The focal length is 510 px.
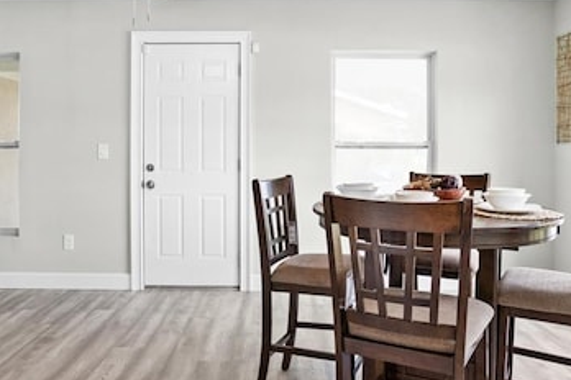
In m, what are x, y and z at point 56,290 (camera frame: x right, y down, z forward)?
(-1.89, 0.82, 4.31)

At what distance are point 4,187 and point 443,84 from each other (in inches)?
153

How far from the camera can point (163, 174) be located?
428 centimetres

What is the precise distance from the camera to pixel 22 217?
4354mm

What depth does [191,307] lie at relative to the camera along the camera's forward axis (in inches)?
151

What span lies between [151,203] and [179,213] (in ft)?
0.82

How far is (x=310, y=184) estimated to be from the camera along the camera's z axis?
4.23m

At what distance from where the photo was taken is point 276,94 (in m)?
4.19

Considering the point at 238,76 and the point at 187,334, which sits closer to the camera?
the point at 187,334

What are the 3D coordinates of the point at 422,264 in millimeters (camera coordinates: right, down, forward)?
(746, 400, 2762)

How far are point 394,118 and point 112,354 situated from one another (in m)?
2.81

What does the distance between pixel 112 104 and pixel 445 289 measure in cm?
312

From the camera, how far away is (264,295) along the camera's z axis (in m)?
2.42

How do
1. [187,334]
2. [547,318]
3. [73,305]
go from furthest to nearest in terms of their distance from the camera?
[73,305] > [187,334] > [547,318]

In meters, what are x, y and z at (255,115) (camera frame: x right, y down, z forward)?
(-0.25, -0.63, 4.20)

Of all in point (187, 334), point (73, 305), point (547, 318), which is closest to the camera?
point (547, 318)

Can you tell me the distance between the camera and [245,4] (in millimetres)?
4150

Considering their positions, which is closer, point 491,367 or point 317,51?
point 491,367

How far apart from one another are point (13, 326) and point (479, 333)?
119 inches

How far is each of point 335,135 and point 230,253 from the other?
1336 mm

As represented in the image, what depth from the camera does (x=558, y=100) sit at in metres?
4.08

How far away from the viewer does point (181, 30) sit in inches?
164
